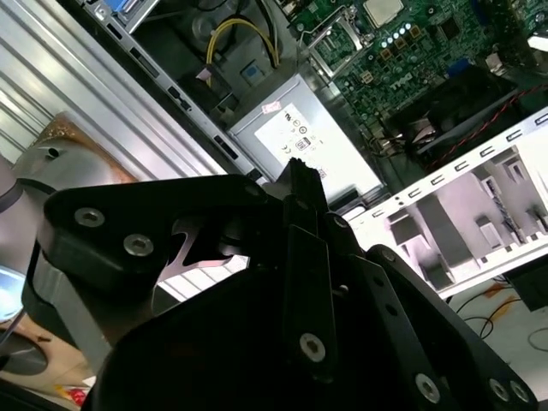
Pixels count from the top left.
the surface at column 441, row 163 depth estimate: 29.8 cm
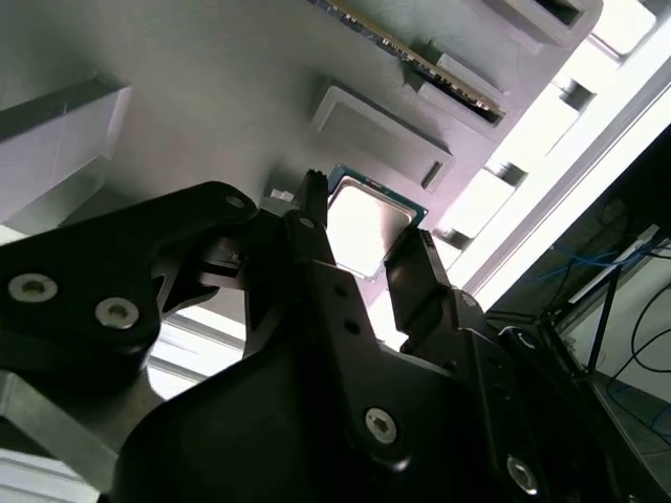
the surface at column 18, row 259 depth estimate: 6.5 cm
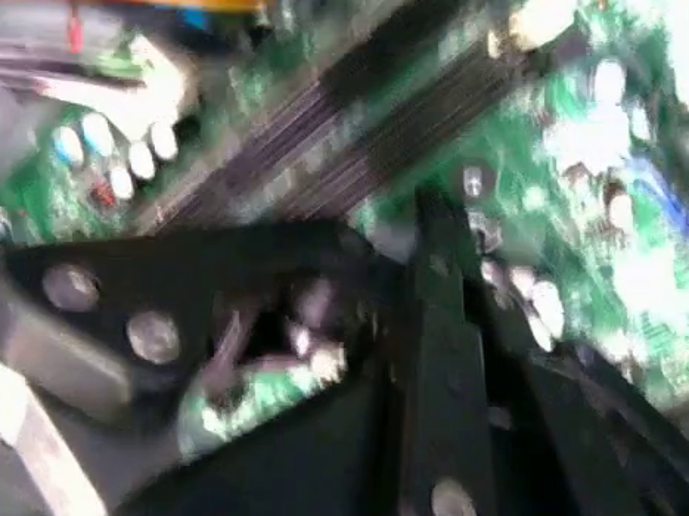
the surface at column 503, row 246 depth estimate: 15.5 cm
